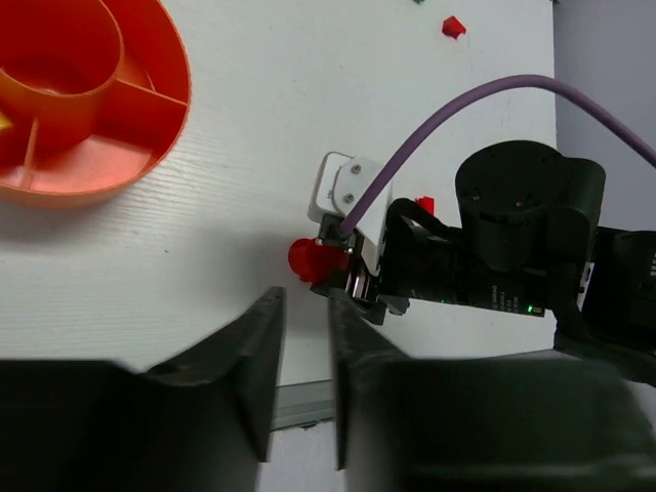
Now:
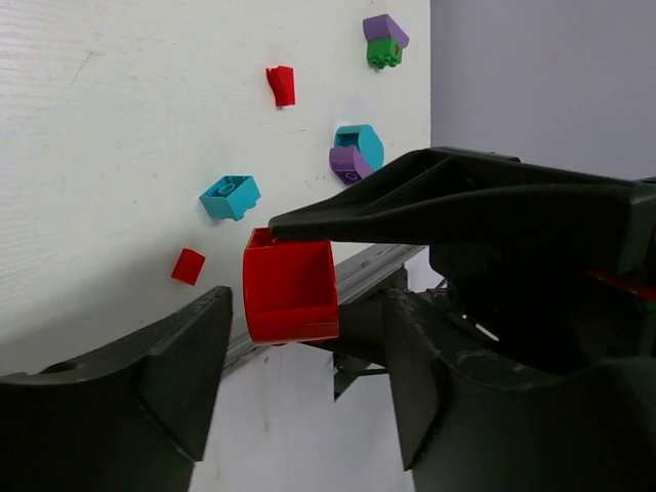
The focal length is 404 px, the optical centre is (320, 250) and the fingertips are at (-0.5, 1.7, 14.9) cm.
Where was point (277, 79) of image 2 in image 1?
[422, 204]
